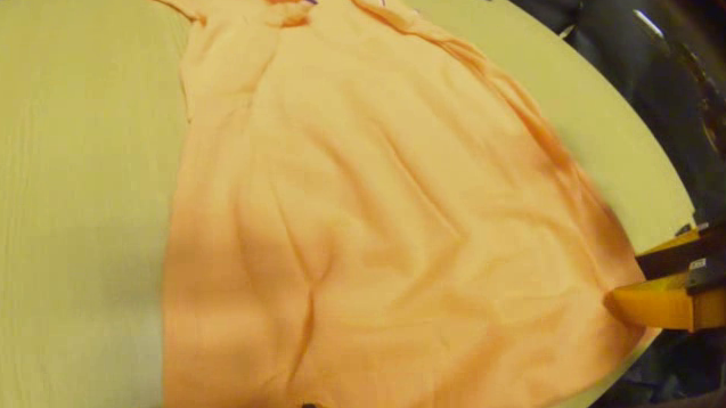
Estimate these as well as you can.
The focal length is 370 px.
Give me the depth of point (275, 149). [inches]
I'd say 7.9in.
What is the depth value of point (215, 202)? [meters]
About 0.171m from the camera.
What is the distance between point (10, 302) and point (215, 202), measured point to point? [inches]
That's roughly 5.0in.
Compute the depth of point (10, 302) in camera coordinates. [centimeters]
11.0cm or so.
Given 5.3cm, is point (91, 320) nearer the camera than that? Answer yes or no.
no
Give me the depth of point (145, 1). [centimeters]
I'd say 28.7cm.
